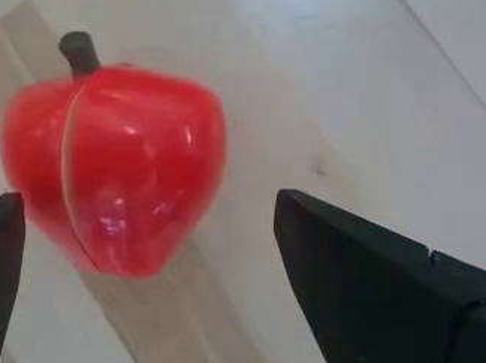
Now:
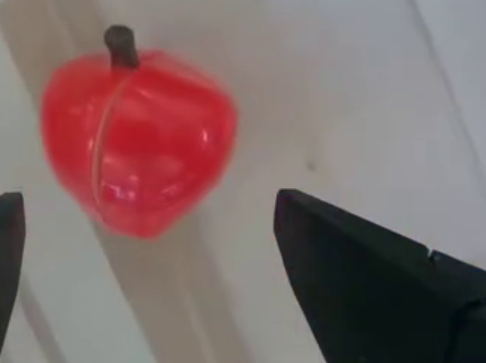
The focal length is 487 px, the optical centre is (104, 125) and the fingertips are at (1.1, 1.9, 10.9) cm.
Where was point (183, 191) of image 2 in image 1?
[176, 209]
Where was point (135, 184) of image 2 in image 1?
[121, 209]
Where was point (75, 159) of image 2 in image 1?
[48, 192]
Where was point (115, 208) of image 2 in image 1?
[102, 245]
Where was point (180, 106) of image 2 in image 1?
[154, 103]
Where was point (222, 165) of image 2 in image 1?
[215, 173]
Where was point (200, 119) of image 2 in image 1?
[179, 116]
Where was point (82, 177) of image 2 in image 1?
[59, 213]
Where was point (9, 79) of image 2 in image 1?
out of view
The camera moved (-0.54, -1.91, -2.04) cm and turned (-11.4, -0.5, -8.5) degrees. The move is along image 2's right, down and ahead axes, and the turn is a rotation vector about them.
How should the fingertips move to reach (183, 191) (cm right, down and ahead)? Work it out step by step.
In image 1: (176, 209)
Lens distortion: small
Without the rotation = (176, 209) rotated by (11.4, 0.5, 8.5) degrees = (173, 122)
Disparity in y = 122 − 191 = -69 px
Pixels from centre = 122 − 125 = -3 px
Depth = (focal length × move down − pixels from centre × move ahead) / disparity = (487 × (-1.91) − (-3) × (-2.04)) / (-69) = (-930.17 − 6.12) / (-69) = -936.29 / (-69) = 13.6 cm
Right of the camera = (x − centre x) × depth / focal length = (183 − 104) × 13.6 / 487 = 2.2 cm
Down from the camera = (y − centre y) × depth / focal length = (191 − 125) × 13.6 / 487 = 1.8 cm
From the fingertips = (right, down, depth) − fingertips = (2.2, 1.8, 13.6) − (1.1, 1.9, 10.9) = (1.1, -0.1, 2.7) cm
Between the fingers? no
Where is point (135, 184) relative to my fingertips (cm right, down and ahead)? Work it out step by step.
In image 1: (121, 209)
Lens distortion: small
Without the rotation = (121, 209) rotated by (11.4, 0.5, 8.5) degrees = (120, 114)
Disparity in y = 114 − 184 = -70 px
Pixels from centre = 114 − 125 = -11 px
Depth = (focal length × move down − pixels from centre × move ahead) / disparity = (487 × (-1.91) − (-11) × (-2.04)) / (-70) = (-930.17 − 22.44) / (-70) = -952.61 / (-70) = 13.6 cm
Right of the camera = (x − centre x) × depth / focal length = (135 − 104) × 13.6 / 487 = 0.9 cm
Down from the camera = (y − centre y) × depth / focal length = (184 − 125) × 13.6 / 487 = 1.6 cm
From the fingertips = (right, down, depth) − fingertips = (0.9, 1.6, 13.6) − (1.1, 1.9, 10.9) = (-0.2, -0.3, 2.7) cm
Between the fingers? no
